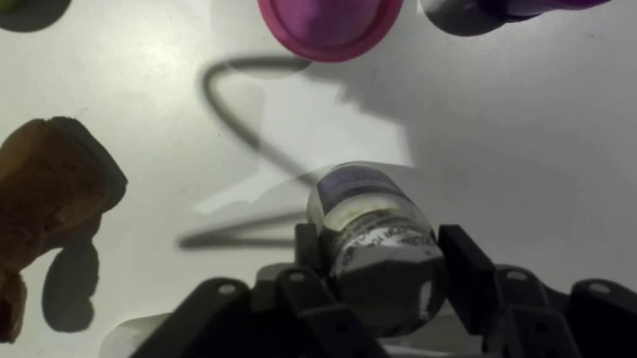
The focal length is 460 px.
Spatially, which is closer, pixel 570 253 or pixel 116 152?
pixel 116 152

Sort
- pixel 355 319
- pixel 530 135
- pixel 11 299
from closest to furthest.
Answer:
1. pixel 355 319
2. pixel 11 299
3. pixel 530 135

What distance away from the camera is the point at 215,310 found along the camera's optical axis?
107mm

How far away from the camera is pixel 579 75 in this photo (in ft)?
0.747

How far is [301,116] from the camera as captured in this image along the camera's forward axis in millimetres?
224

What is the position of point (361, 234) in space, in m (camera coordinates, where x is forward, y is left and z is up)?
(0.152, -0.014, -0.018)

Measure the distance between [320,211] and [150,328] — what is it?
0.413 feet

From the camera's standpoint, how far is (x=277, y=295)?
4.76 inches

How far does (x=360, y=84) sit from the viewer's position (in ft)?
0.729

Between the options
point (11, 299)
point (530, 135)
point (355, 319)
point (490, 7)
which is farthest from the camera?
point (530, 135)

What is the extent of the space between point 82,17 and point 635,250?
0.986 feet

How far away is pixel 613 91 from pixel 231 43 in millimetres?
183

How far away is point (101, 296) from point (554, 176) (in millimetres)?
244

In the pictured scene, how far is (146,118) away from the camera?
0.220 m

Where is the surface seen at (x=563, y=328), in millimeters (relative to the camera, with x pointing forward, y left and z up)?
(99, -51, -31)

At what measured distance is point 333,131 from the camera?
227mm

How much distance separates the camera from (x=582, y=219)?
0.812 ft

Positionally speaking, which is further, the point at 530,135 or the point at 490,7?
the point at 530,135

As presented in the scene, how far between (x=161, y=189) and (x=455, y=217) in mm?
151

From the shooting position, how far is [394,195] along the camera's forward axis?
179 millimetres

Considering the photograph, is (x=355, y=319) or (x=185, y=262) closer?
(x=355, y=319)

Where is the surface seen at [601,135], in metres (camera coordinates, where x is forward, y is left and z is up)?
(0.236, -0.139, 0.021)

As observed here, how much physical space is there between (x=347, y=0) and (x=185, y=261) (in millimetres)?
153
